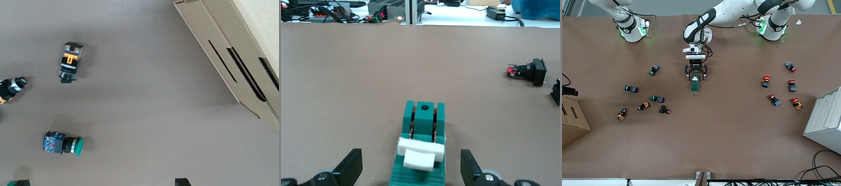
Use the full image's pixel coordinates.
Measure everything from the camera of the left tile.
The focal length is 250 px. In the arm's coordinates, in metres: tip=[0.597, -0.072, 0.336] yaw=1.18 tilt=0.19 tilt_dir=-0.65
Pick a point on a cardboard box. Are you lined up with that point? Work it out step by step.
Cardboard box: pixel (269, 36)
Going straight down, the gripper lands at: (120, 74)
Offset right in the image: about 0.141 m
Offset up in the image: about 0.089 m
Image right, in the arm's axes = (cos(yaw), sin(yaw)) = (cos(1.18), sin(1.18)) = (0.381, 0.925)
Image up, in the arm's axes = (-sin(yaw), cos(yaw)) = (-0.925, 0.381)
Move = offset right * image right + offset up * image up = 0.141 * (0.381, 0.925) + 0.089 * (-0.925, 0.381) = (-0.029, 0.164) m
Goal = tip + move = (0.597, -0.072) + (-0.029, 0.164) = (0.568, 0.092) m
Distance to move = sqrt((-0.029)^2 + 0.164^2) = 0.167 m
Lined up (within 0.02 m)? 0.167 >= 0.02, so no
